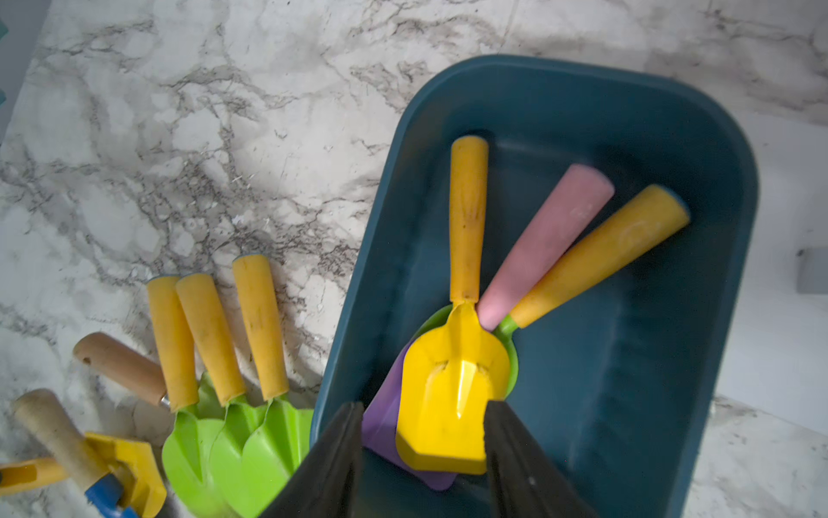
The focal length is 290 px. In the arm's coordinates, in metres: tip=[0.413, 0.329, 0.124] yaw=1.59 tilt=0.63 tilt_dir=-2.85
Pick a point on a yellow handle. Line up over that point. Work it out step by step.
Yellow handle: pixel (601, 255)
Where the gripper would land: (441, 371)
Error right in the image: about 0.085 m
Error up in the image: about 0.059 m
Image right, in the arm's axes = (cos(yaw), sin(yaw)) = (cos(1.59), sin(1.59)) = (-0.019, 1.000)
Image up, in the arm's axes = (-sin(yaw), cos(yaw)) = (-1.000, -0.019)
Move = error right * image right + error up * image up = 0.085 * (-0.019, 1.000) + 0.059 * (-1.000, -0.019) = (-0.061, 0.084) m
Goal = tip + move = (0.413, 0.329) + (-0.061, 0.084) = (0.352, 0.413) m
Distance to move = sqrt((-0.061)^2 + 0.084^2) = 0.104 m
Lined up to begin with (within 0.02 m)? 0.104 >= 0.02, so no
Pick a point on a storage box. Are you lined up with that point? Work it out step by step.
Storage box: pixel (672, 359)
Where the gripper would land: (441, 371)
Error right in the image: about 0.109 m
Error up in the image: about 0.012 m
Image right, in the arm's axes = (cos(yaw), sin(yaw)) = (cos(1.59), sin(1.59)) = (-0.019, 1.000)
Image up, in the arm's axes = (-sin(yaw), cos(yaw)) = (-1.000, -0.019)
Move = error right * image right + error up * image up = 0.109 * (-0.019, 1.000) + 0.012 * (-1.000, -0.019) = (-0.014, 0.109) m
Goal = tip + move = (0.413, 0.329) + (-0.014, 0.109) = (0.399, 0.438) m
Distance to move = sqrt((-0.014)^2 + 0.109^2) = 0.110 m
Lined up (within 0.02 m)? 0.110 >= 0.02, so no
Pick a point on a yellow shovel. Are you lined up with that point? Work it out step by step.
Yellow shovel: pixel (452, 394)
Where the gripper would land: (441, 371)
Error right in the image: about 0.006 m
Error up in the image: about -0.013 m
Image right, in the arm's axes = (cos(yaw), sin(yaw)) = (cos(1.59), sin(1.59)) = (-0.019, 1.000)
Image up, in the arm's axes = (-sin(yaw), cos(yaw)) = (-1.000, -0.019)
Move = error right * image right + error up * image up = 0.006 * (-0.019, 1.000) + (-0.013) * (-1.000, -0.019) = (0.013, 0.006) m
Goal = tip + move = (0.413, 0.329) + (0.013, 0.006) = (0.426, 0.335) m
Distance to move = sqrt(0.013^2 + 0.006^2) = 0.014 m
Lined up (within 0.02 m)? 0.014 < 0.02, so yes
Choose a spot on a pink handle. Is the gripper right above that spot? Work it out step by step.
Pink handle: pixel (546, 242)
Where the gripper would land: (441, 371)
Error right in the image: about 0.058 m
Error up in the image: about 0.066 m
Image right, in the arm's axes = (cos(yaw), sin(yaw)) = (cos(1.59), sin(1.59)) = (-0.019, 1.000)
Image up, in the arm's axes = (-sin(yaw), cos(yaw)) = (-1.000, -0.019)
Move = error right * image right + error up * image up = 0.058 * (-0.019, 1.000) + 0.066 * (-1.000, -0.019) = (-0.067, 0.057) m
Goal = tip + move = (0.413, 0.329) + (-0.067, 0.057) = (0.346, 0.386) m
Distance to move = sqrt((-0.067)^2 + 0.057^2) = 0.088 m
Lined up (within 0.02 m)? 0.088 >= 0.02, so no
